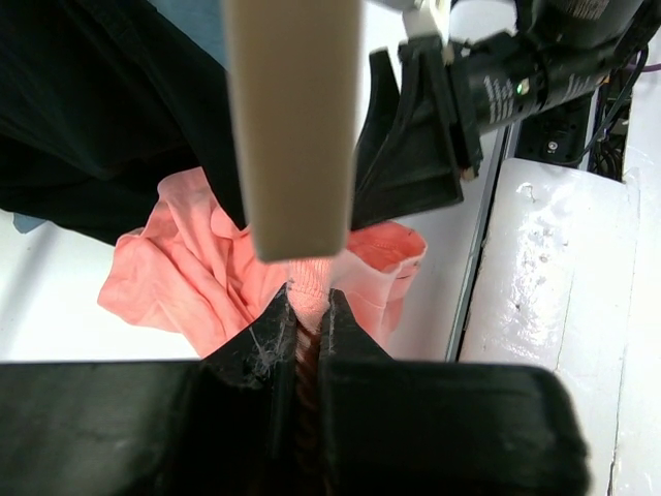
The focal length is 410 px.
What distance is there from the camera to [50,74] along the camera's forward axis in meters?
0.273

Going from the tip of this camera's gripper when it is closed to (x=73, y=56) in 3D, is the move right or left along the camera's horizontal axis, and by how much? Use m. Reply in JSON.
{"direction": "left", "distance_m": 0.162}

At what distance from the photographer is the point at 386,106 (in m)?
0.302

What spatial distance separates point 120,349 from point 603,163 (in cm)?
59.5

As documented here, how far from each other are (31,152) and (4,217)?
0.196 metres

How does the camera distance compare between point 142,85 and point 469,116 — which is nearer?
point 469,116

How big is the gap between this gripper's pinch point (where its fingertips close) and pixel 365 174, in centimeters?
17.6

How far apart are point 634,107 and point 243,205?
1.519 feet

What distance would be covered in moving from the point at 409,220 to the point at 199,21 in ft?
0.992

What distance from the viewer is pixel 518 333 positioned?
403 millimetres

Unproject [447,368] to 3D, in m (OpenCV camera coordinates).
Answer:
(0.010, 0.010, 0.034)

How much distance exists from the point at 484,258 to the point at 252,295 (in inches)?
9.94

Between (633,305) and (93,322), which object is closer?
(633,305)

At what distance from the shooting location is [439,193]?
272mm

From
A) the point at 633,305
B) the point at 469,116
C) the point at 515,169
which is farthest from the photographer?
the point at 515,169

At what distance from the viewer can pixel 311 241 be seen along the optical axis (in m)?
0.076

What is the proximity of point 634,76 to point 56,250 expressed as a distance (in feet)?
2.318

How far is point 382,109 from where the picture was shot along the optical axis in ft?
0.991

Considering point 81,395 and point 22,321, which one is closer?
point 81,395

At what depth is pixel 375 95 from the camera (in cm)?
30.1

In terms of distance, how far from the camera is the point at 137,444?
30 millimetres

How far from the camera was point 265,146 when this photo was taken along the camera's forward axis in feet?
0.210

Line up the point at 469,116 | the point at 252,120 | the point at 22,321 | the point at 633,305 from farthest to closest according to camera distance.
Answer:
the point at 22,321
the point at 633,305
the point at 469,116
the point at 252,120

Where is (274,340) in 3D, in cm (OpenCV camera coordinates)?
(-1.3, 2.0, 9.3)

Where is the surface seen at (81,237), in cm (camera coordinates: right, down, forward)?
(-32.9, -1.9, 53.1)

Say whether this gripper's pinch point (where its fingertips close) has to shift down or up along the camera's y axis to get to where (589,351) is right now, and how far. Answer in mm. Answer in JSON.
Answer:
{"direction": "down", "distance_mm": 81}

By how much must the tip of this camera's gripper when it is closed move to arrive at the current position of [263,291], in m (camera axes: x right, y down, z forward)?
(-0.065, 0.026, 0.285)
